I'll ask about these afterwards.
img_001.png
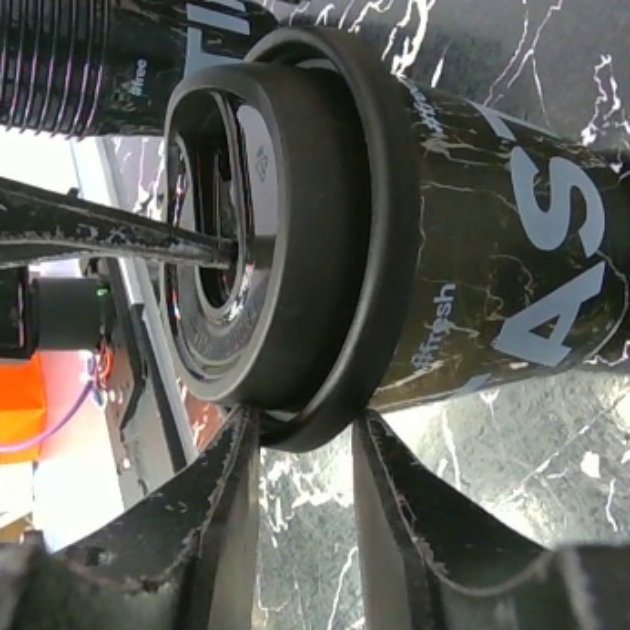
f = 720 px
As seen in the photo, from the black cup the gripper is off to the left.
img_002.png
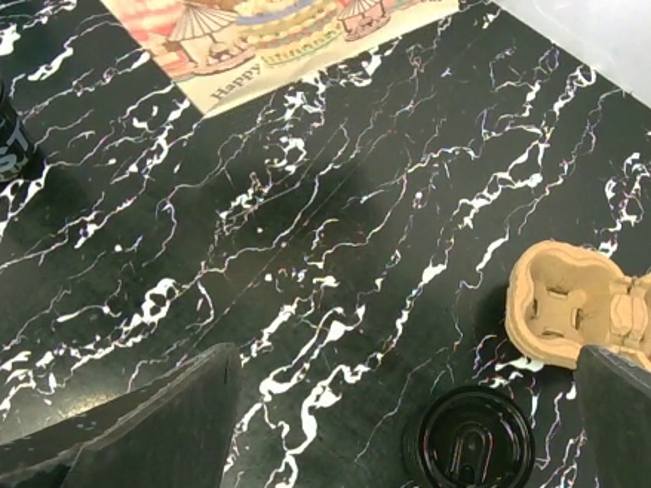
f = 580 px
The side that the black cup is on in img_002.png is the right.
